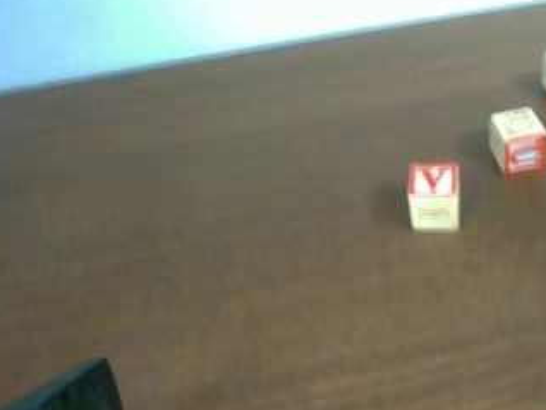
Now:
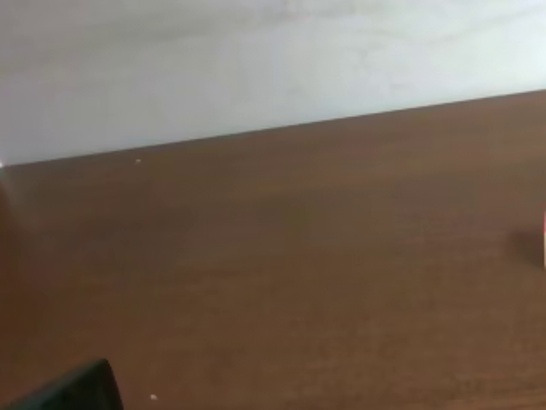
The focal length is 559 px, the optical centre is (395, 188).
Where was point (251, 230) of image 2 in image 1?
[99, 199]
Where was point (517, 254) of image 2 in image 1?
[384, 214]
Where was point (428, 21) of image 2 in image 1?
out of view
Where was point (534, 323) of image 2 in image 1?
[399, 289]
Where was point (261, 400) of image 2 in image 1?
hidden
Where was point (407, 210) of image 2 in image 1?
[272, 167]
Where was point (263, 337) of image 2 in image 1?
[113, 326]
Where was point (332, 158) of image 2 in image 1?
[190, 107]
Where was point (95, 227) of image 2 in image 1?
out of view
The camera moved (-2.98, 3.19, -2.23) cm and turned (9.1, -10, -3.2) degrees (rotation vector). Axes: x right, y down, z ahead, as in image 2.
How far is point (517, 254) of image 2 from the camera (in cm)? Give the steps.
Same point in image 1: (384, 214)
Lens distortion: small
Corrected for the turn = (384, 214) rotated by (-9.1, 10, 3.2) degrees = (479, 308)
Parallax in y = 308 - 254 = 54 px
Pixels from centre = 308 - 188 = 120 px
Depth = (focal length * move down - pixels from centre * move ahead) / parallax = (559 * 3.19 - 120 * (-2.23)) / 54 = (1783.21 - (-267.6)) / 54 = 2050.81 / 54 = 38.0 cm
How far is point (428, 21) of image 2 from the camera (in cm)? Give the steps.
Same point in image 1: out of view, so can't triangulate
Depth ≈ 58.9 cm
